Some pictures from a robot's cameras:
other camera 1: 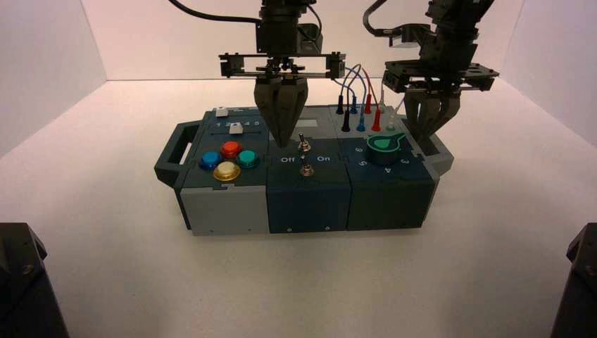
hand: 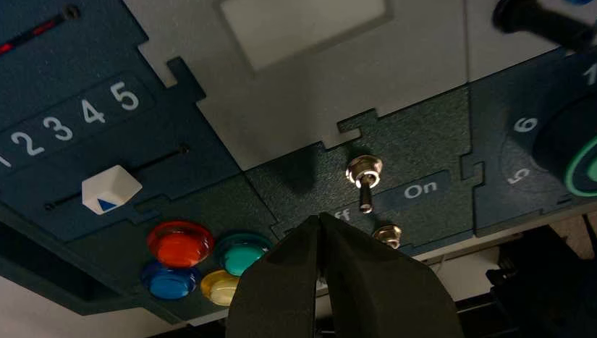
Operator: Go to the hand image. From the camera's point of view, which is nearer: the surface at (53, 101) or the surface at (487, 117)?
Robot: surface at (53, 101)
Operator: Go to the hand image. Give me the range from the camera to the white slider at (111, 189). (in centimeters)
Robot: 11.9
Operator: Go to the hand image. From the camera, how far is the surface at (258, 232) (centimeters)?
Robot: 16.4
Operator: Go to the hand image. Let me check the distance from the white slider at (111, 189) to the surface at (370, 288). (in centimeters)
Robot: 10.2
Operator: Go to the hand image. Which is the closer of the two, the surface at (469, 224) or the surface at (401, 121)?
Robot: surface at (401, 121)
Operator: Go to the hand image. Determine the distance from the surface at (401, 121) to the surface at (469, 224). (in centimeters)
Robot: 9.1
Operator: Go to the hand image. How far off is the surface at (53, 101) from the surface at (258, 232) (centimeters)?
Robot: 10.2
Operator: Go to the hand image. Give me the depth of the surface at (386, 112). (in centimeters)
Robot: 12.7
